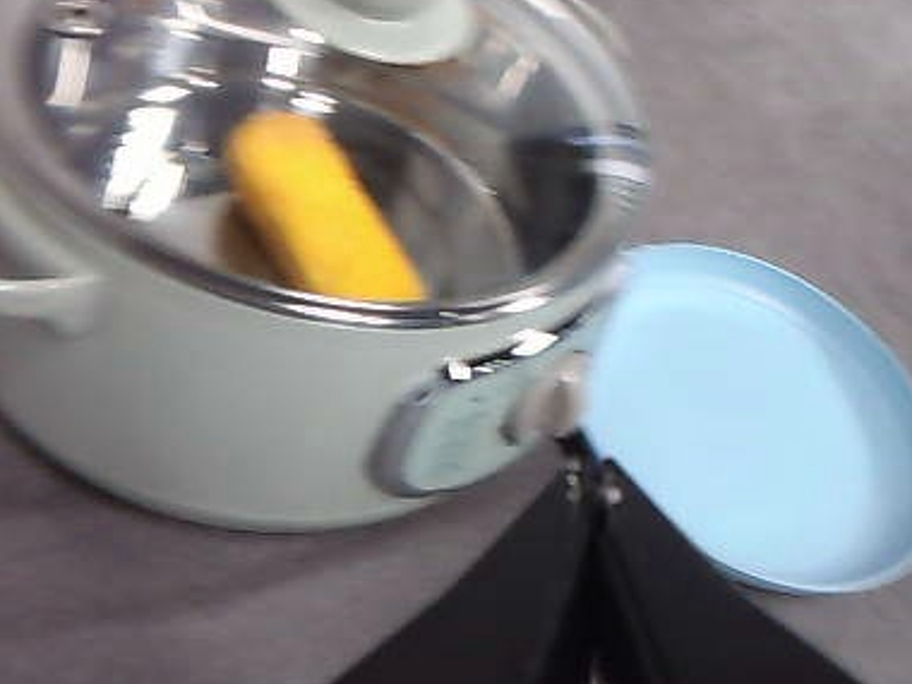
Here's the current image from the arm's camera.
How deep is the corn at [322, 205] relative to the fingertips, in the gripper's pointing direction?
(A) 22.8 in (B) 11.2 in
B
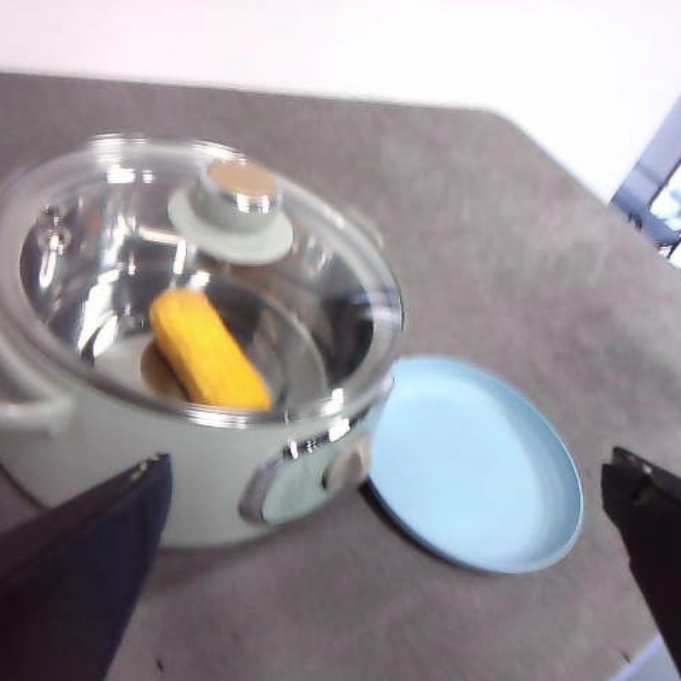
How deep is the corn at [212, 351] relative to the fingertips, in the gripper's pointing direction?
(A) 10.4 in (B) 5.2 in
A
